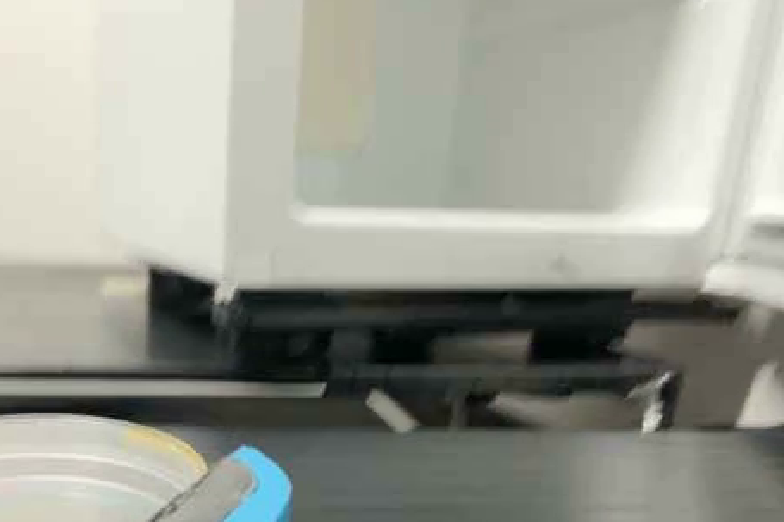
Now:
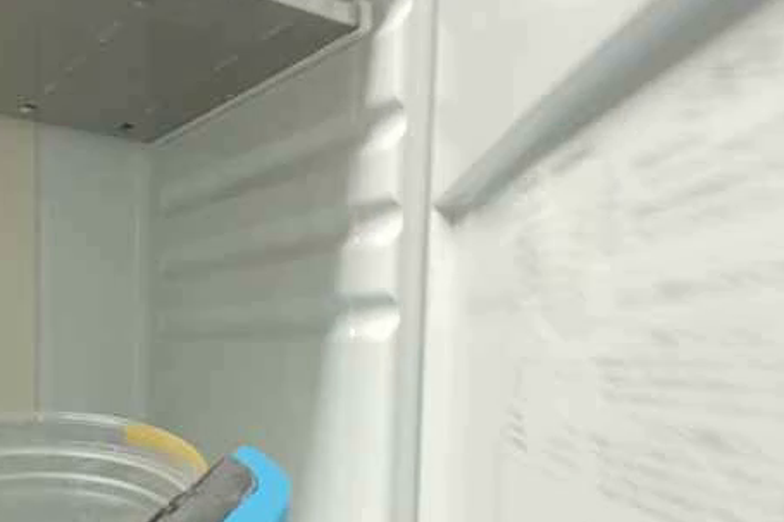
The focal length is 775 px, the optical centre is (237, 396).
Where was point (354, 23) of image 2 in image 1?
out of view
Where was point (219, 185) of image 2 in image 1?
out of view
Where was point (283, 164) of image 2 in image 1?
out of view
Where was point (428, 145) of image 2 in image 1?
out of view
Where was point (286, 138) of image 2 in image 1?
out of view
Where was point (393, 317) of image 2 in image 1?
out of view
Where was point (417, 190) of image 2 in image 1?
out of view
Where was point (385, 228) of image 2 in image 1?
out of view
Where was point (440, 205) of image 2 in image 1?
out of view
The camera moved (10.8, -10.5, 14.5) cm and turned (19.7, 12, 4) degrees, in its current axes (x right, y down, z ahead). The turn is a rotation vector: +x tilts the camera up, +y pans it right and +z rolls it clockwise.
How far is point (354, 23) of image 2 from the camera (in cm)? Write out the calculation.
Match in image 1: out of view, so can't triangulate
Depth ≈ 36.0 cm
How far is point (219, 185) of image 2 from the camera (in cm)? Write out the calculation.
Match in image 1: out of view, so can't triangulate
Depth ≈ 46.8 cm
